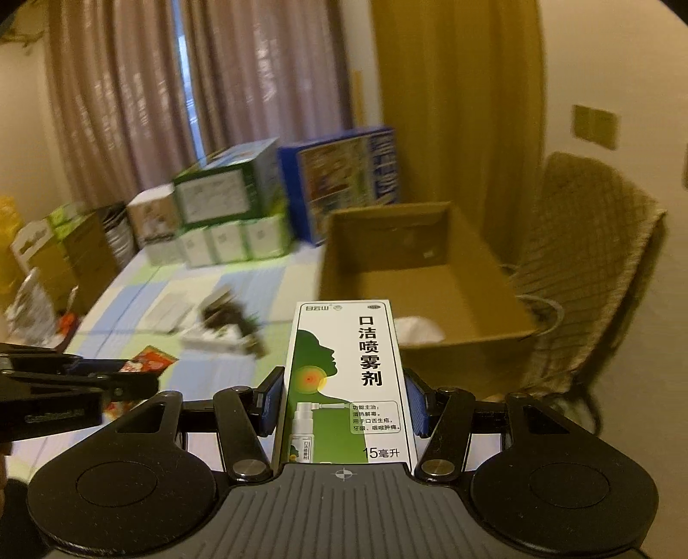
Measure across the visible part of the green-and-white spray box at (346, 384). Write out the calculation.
Physical size ≈ 4.8 cm
Endpoints: (284, 382), (405, 386)
Size in the image = √((405 − 284)² + (386 − 382)²) = 121 px
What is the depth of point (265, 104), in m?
1.346
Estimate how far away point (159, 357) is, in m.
0.201
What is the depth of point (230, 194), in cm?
61.7
